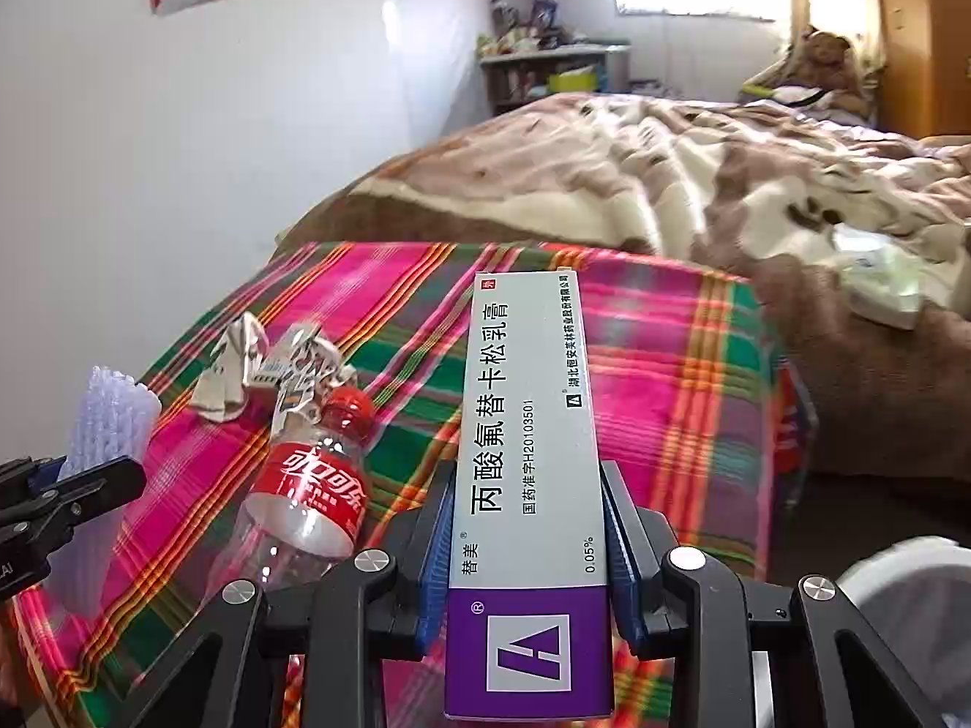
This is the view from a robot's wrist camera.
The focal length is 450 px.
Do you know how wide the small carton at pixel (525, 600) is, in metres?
0.033 metres
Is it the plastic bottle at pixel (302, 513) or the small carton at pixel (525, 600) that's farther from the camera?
the plastic bottle
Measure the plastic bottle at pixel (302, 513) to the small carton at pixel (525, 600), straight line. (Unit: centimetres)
13.6 centimetres
